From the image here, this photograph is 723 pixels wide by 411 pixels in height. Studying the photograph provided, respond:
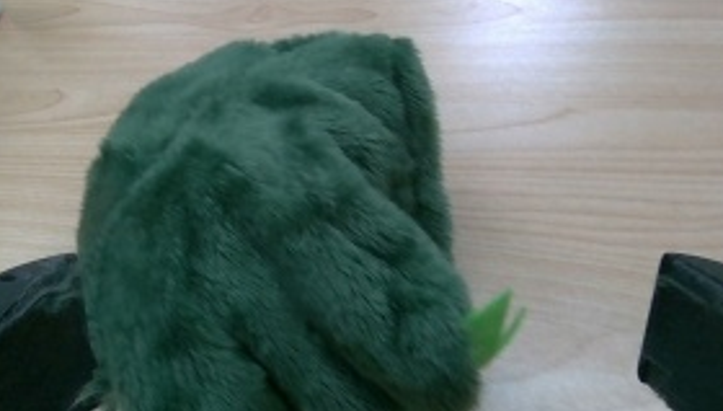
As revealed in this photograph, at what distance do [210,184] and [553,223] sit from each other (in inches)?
5.15

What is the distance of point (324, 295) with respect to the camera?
127 mm

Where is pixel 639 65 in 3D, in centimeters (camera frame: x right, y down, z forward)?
(11.5, -5.8, 24.8)

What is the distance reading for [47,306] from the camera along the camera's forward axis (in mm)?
72

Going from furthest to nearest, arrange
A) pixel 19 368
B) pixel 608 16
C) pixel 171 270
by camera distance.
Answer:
pixel 608 16 > pixel 171 270 > pixel 19 368

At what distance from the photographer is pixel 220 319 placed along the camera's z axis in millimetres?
125

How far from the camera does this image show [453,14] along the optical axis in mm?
273

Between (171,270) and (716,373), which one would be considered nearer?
(716,373)

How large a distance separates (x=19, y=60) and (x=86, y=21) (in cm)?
4.0

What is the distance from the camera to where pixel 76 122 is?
25.3cm

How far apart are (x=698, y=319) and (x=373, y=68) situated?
0.374 ft

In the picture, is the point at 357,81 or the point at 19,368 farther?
the point at 357,81

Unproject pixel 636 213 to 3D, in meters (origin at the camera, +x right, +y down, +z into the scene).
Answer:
(0.098, 0.003, 0.209)

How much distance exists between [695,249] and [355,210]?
13.3cm

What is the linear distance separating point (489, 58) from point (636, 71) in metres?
0.060

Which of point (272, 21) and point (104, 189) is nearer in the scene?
point (104, 189)

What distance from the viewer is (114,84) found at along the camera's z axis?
0.265 metres

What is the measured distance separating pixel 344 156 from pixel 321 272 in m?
0.034

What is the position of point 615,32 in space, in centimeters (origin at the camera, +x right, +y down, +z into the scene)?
(11.1, -7.5, 26.0)

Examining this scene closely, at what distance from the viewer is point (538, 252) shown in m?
0.203

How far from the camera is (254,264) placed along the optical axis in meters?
0.130

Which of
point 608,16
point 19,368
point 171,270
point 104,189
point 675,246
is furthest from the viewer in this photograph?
point 608,16

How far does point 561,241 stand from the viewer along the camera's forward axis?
0.672ft
